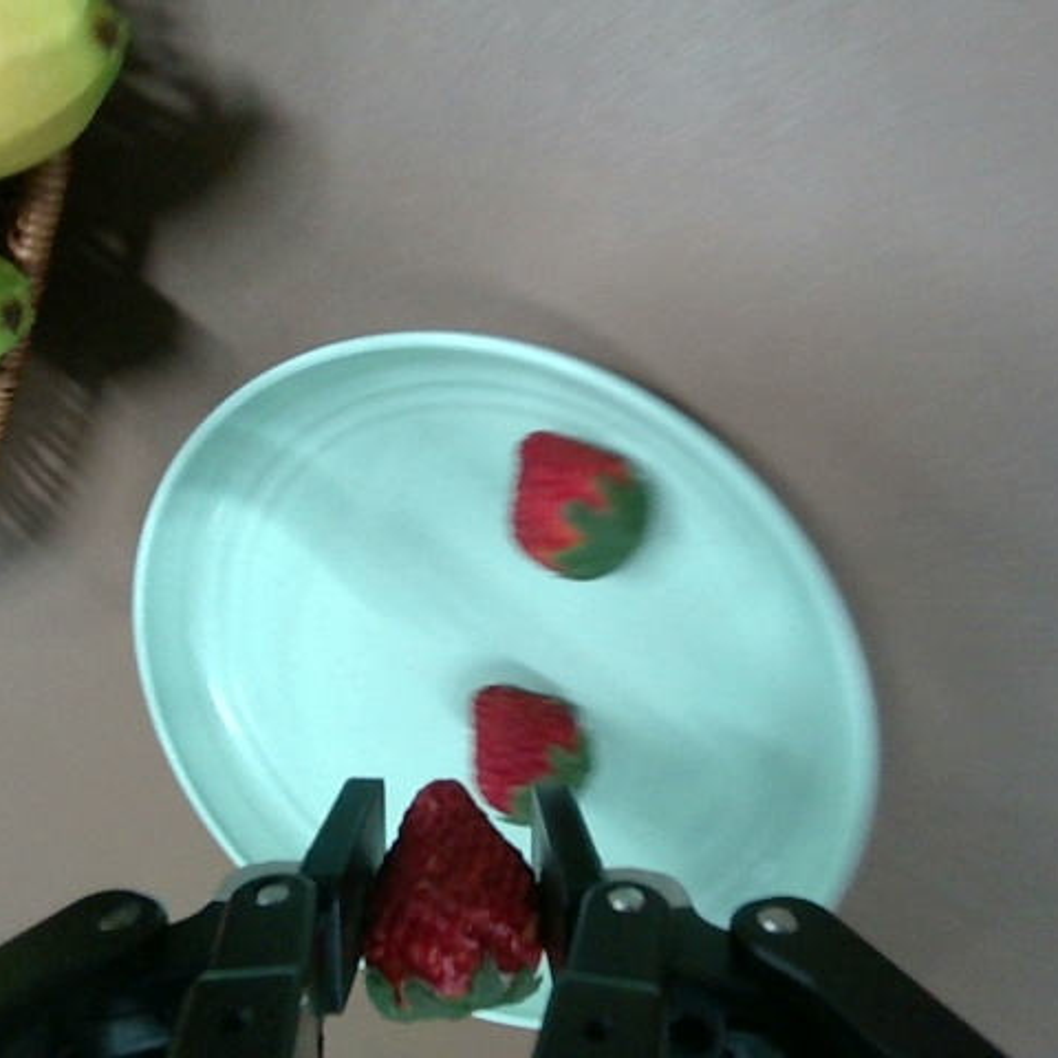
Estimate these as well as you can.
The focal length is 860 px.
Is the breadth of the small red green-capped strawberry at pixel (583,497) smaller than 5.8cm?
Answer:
yes
